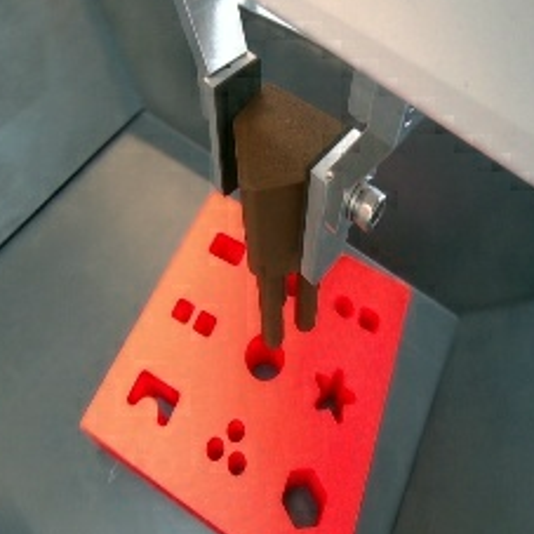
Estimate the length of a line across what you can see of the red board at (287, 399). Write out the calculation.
Real size ~ 23.1 cm
Opposite edges: (138, 317), (373, 447)
Apparent size = sqrt((373 - 138)**2 + (447 - 317)**2) = 269 px
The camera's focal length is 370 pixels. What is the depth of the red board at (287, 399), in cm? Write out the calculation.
Depth = focal length * real size / apparent size = 370 * 23.1 / 269 = 31.8 cm
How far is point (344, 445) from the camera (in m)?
0.31
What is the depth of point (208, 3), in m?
0.12
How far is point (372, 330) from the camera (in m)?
0.37
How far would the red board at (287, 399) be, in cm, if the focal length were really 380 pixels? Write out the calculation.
Depth = focal length * real size / apparent size = 380 * 23.1 / 269 = 32.6 cm
